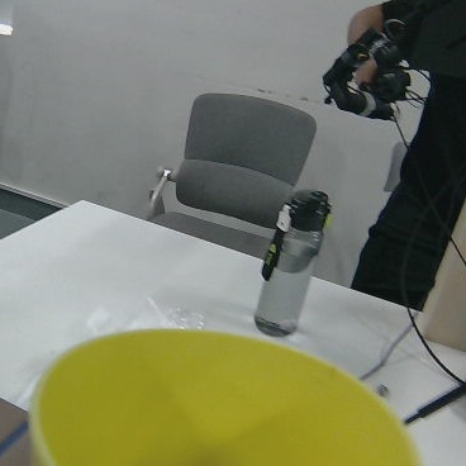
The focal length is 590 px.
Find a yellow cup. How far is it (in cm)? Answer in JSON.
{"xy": [155, 414], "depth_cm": 14.4}
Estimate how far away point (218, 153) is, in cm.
209.8
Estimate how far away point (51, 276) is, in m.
1.014
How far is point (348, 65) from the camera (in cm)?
114.8
